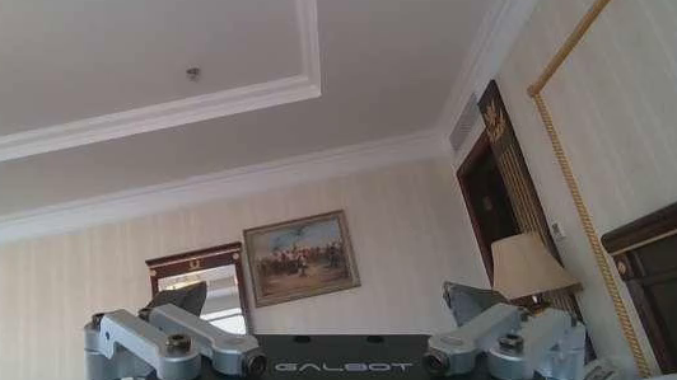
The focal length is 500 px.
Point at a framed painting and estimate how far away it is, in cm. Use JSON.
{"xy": [300, 257], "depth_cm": 378.7}
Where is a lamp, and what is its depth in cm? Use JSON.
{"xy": [527, 270], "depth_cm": 233.1}
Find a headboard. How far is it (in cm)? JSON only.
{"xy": [662, 251], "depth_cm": 171.5}
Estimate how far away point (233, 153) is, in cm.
371.0
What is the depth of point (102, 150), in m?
3.29
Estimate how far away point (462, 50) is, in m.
2.99
